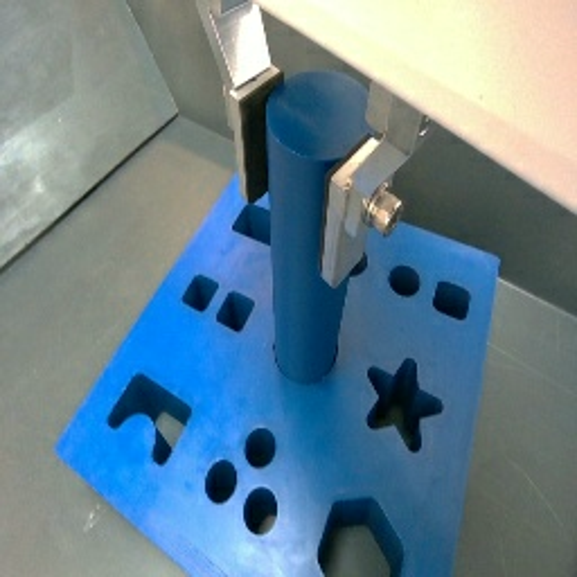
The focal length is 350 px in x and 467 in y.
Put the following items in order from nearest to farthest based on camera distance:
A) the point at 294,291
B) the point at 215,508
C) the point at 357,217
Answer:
the point at 357,217, the point at 294,291, the point at 215,508

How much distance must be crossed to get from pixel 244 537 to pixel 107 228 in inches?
12.15

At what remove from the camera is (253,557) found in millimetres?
181

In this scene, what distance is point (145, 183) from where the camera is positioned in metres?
0.42

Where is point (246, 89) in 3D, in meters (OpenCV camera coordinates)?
(-0.013, -0.054, 0.126)

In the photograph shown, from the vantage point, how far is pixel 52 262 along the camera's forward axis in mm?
374

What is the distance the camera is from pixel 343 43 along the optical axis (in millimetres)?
79

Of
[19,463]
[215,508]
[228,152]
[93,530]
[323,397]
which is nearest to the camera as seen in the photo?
[215,508]

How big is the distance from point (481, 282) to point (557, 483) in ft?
0.36

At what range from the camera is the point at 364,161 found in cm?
10.8

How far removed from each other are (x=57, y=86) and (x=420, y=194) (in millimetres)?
426

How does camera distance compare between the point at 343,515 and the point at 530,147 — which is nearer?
the point at 530,147

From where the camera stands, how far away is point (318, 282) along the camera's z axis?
0.16 m

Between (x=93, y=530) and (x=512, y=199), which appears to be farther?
(x=512, y=199)

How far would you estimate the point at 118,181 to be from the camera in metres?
0.43

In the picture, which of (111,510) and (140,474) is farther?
(111,510)

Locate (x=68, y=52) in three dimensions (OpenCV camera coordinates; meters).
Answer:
(-0.263, -0.218, 0.429)

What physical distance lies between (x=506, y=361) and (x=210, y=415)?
0.23 meters

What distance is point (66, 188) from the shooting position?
0.41 m

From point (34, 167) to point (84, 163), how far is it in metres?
0.05

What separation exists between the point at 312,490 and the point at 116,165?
1.277 ft

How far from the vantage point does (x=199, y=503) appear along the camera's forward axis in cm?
19.7

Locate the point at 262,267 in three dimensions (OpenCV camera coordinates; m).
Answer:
(-0.015, -0.012, 0.276)
